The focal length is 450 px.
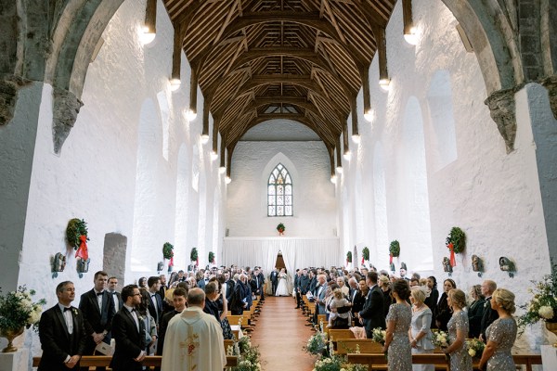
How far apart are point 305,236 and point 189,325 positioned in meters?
19.4

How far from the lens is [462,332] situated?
13.1 ft

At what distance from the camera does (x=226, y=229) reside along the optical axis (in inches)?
915

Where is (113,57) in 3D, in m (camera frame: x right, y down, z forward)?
(-2.80, -2.19, 7.66)

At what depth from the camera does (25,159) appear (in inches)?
206

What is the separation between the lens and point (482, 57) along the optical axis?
236 inches

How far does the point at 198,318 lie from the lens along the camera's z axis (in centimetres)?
358

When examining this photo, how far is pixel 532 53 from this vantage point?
5.50 meters

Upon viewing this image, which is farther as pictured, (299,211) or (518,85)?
(299,211)

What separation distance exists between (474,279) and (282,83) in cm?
1432

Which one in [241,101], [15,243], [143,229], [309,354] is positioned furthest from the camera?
[241,101]

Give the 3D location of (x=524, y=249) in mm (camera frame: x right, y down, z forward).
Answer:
(2980, 783, 5465)

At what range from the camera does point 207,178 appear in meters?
17.4

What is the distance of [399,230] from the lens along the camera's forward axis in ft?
36.2

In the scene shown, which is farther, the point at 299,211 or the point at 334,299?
the point at 299,211

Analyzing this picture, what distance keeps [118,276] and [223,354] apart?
17.7 ft

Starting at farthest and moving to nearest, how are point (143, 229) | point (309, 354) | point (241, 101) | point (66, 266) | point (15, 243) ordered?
point (241, 101) → point (143, 229) → point (309, 354) → point (66, 266) → point (15, 243)

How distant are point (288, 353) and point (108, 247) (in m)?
3.88

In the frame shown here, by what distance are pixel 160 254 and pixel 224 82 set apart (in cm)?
858

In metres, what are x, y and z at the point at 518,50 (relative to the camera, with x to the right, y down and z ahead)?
(2.95, -1.66, 5.54)

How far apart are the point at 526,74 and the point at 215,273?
32.4 ft

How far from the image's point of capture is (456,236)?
23.6 ft
